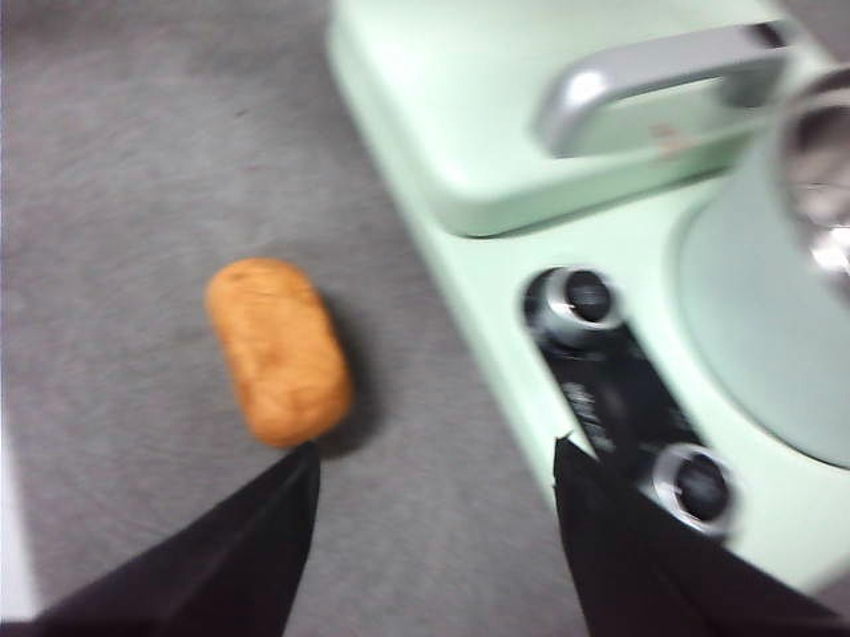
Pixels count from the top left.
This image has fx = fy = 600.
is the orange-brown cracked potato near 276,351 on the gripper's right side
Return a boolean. False
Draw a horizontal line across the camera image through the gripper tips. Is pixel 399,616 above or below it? Below.
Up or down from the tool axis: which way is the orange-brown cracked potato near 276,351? Down.
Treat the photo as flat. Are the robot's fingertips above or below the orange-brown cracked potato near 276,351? Below.
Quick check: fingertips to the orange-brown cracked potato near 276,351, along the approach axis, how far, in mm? Approximately 131 millimetres.
